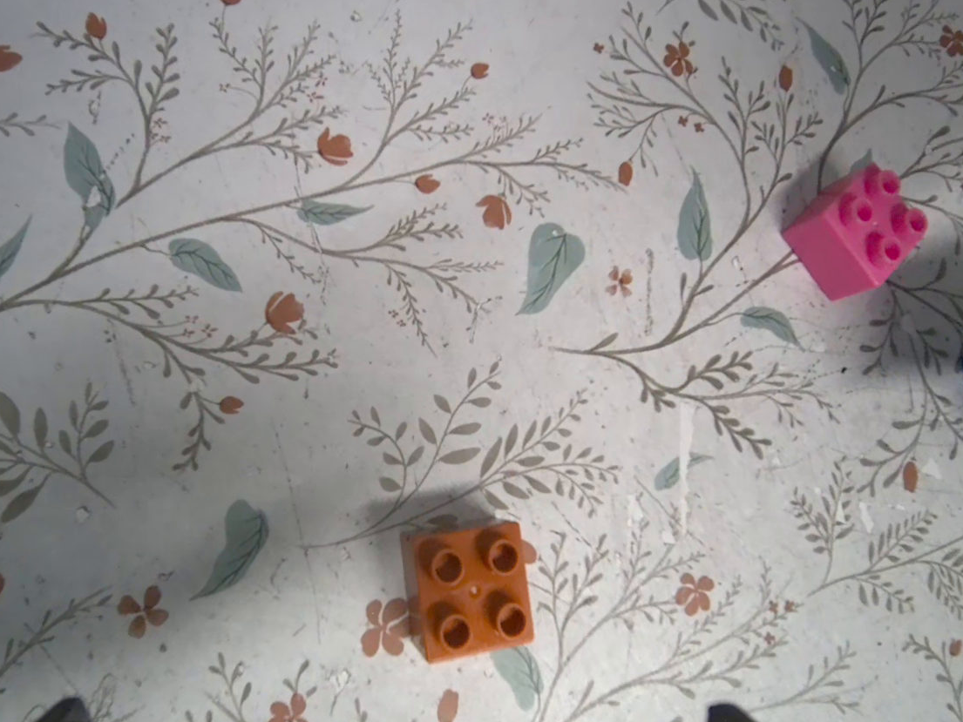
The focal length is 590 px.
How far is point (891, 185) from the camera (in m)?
0.20
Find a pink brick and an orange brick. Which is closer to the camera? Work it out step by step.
Pink brick: pixel (858, 230), depth ≈ 20.2 cm
Orange brick: pixel (469, 582), depth ≈ 16.1 cm
Comparison: 16.1 < 20.2
Closer to the camera: orange brick
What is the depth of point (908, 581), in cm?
21.6
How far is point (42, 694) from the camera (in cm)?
15.3
